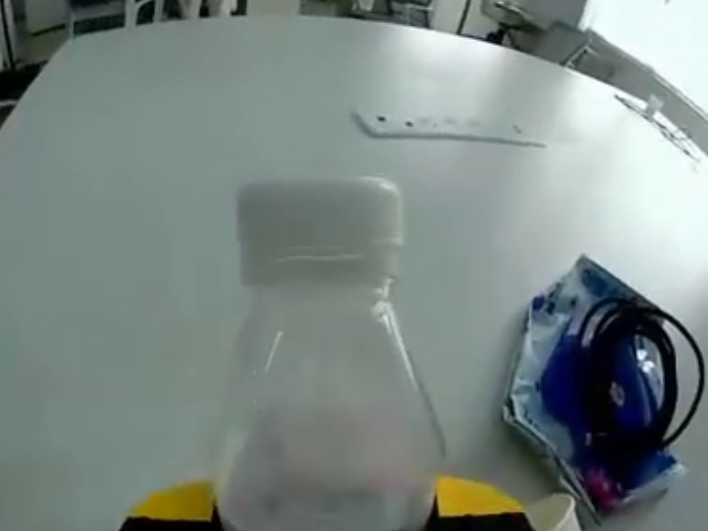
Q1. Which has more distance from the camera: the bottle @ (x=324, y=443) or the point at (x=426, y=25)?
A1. The point at (x=426, y=25) is the more distant one.

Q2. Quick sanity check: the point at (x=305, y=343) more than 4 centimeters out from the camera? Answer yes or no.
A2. Yes

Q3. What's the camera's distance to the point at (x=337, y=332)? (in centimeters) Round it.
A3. Depth: 7 centimeters.

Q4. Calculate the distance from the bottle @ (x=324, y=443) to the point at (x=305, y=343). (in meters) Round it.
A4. roughly 0.02 meters

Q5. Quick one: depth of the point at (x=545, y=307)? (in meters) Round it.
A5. The camera is 0.28 meters from the point at (x=545, y=307).

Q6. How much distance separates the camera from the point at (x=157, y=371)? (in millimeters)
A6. That's 194 millimeters.

